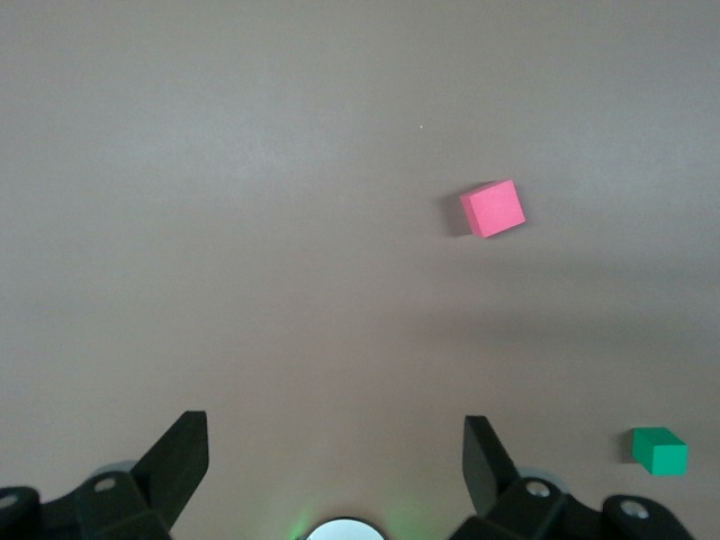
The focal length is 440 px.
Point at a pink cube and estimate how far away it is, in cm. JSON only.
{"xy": [493, 208], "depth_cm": 57.2}
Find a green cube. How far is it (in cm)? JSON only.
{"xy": [660, 452], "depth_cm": 64.7}
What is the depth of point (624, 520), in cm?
9.2
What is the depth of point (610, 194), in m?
0.618
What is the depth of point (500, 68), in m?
0.590
